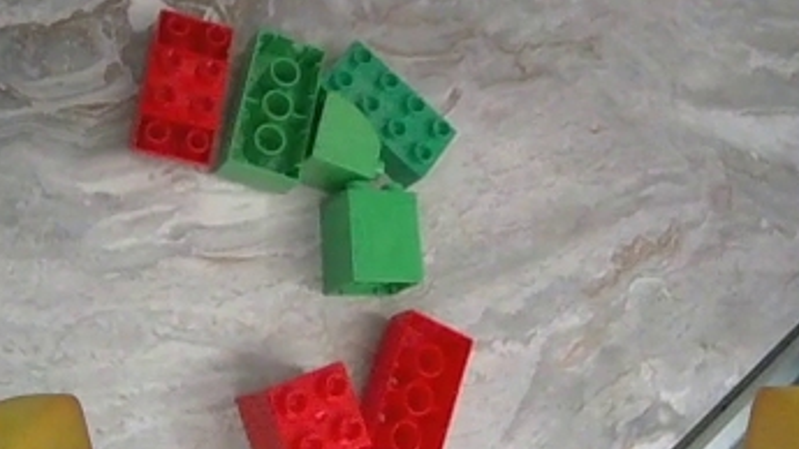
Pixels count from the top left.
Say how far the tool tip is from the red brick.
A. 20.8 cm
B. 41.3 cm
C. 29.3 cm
C

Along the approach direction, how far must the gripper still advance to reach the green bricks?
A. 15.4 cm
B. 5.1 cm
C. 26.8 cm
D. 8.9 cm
C

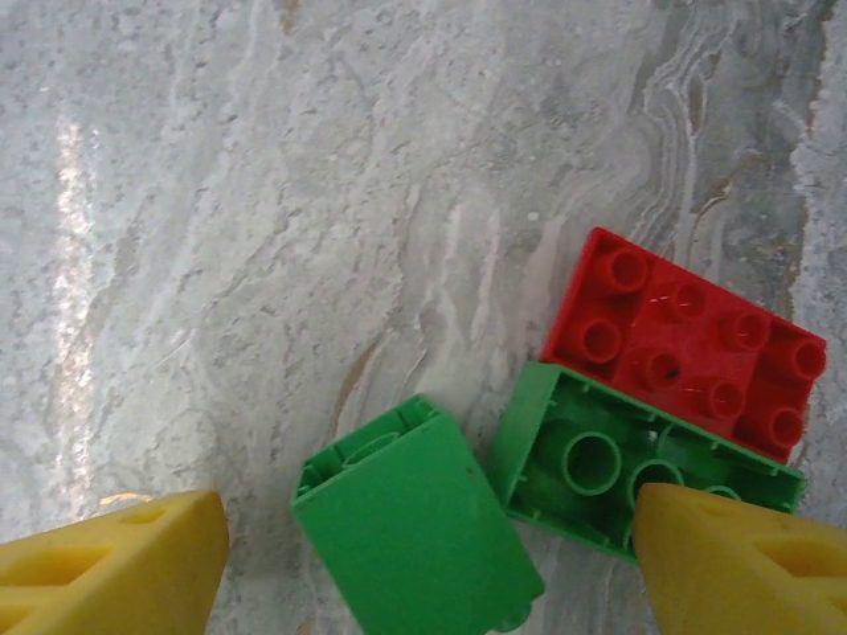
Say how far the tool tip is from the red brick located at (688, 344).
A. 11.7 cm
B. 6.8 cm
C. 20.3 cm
B

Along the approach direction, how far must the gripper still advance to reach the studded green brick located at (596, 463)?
1.6 cm

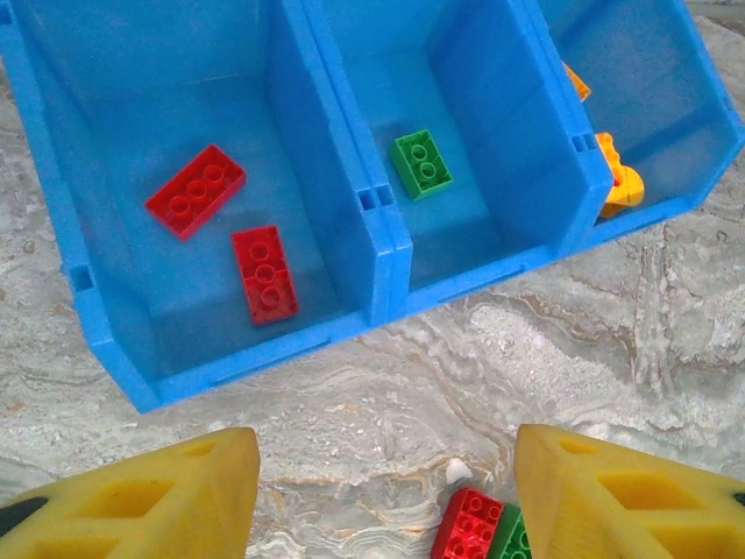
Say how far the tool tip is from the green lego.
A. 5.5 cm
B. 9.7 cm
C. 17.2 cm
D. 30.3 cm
D

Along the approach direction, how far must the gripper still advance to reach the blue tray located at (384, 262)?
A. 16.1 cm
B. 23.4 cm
A

